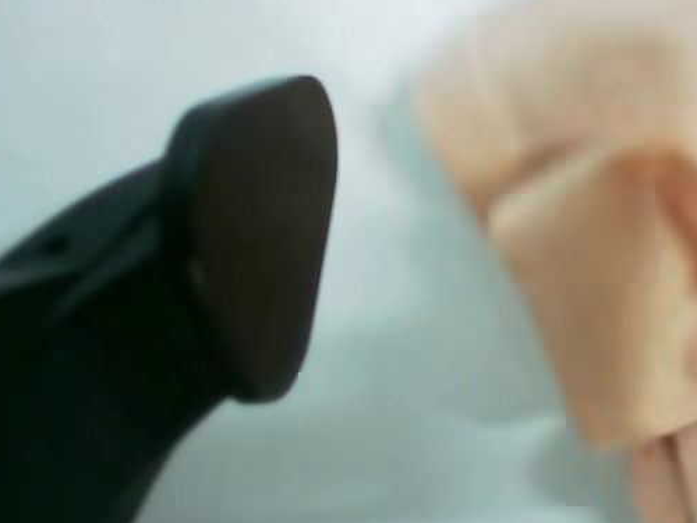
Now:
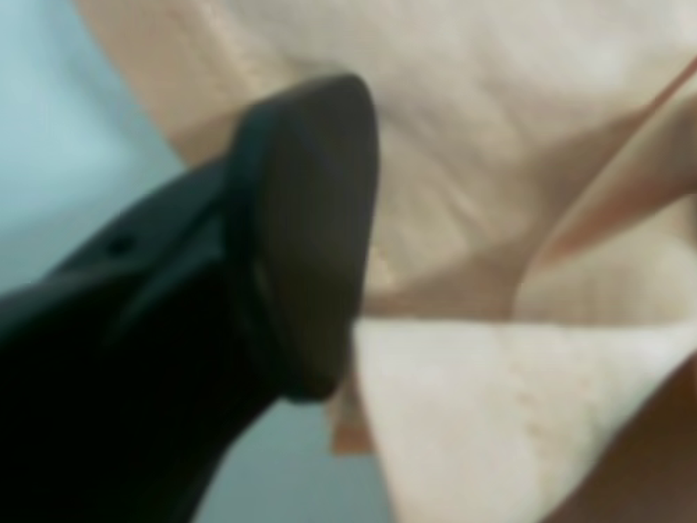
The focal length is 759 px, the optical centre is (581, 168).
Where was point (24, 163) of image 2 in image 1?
[424, 209]
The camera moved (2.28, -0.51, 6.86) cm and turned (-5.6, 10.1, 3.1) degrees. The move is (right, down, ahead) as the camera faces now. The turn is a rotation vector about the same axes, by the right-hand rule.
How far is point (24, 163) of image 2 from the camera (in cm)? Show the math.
In image 1: (424, 209)
Lens distortion: small
Without the rotation = (424, 209) rotated by (5.6, -10.1, -3.1) degrees = (278, 147)
Parallax in x = 278 - 24 = 254 px
Pixels from centre = 278 - 581 = -303 px
Depth = (focal length × move right - pixels from centre × move ahead) / parallax = (759 × 2.28 - (-303) × 6.86) / 254 = (1730.52 - (-2078.58)) / 254 = 3809.1 / 254 = 15.0 cm
